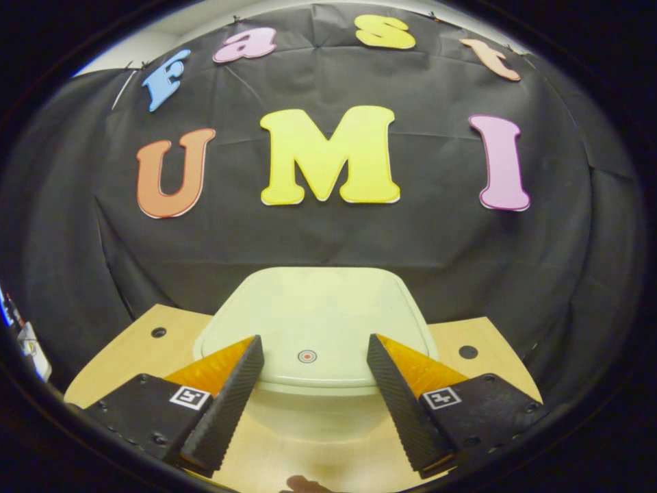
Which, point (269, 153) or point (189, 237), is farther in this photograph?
point (189, 237)

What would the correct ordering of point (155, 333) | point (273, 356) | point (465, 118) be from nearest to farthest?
point (273, 356) < point (465, 118) < point (155, 333)

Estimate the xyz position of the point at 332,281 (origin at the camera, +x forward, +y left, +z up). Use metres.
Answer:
(0.257, -0.005, -0.047)

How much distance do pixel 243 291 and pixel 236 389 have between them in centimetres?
15.8

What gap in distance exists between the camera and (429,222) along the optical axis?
0.499 m

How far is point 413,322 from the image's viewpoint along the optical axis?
0.178m

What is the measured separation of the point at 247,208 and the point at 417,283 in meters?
0.505

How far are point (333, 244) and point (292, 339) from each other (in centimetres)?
41.2

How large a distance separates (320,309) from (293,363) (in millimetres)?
74

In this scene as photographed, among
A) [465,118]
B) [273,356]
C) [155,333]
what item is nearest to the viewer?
[273,356]

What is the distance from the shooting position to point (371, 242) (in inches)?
21.30

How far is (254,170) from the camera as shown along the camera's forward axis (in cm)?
51.6

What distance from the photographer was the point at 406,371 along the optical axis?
3.81 inches

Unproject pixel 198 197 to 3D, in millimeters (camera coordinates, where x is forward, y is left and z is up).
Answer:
(524, 363, 161)

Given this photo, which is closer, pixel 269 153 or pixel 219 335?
pixel 219 335

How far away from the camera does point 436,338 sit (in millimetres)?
491

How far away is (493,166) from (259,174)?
61.1 cm

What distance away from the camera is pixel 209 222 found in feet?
1.779

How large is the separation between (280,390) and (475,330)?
0.625 metres

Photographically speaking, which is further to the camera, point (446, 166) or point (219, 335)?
point (446, 166)

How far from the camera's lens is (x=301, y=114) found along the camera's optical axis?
0.471 meters

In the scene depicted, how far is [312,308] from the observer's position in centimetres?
20.3

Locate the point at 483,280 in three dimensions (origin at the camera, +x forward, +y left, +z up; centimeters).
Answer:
(51.1, -45.4, -10.6)
